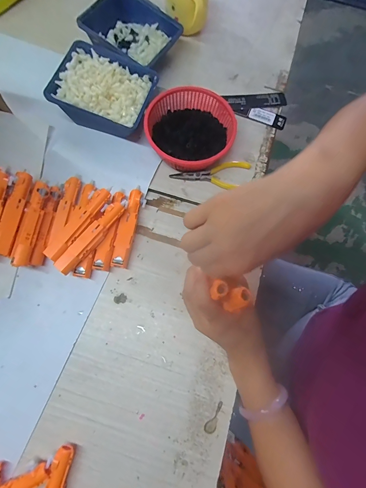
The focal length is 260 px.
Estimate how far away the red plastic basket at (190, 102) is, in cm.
40.5
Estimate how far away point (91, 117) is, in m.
0.373
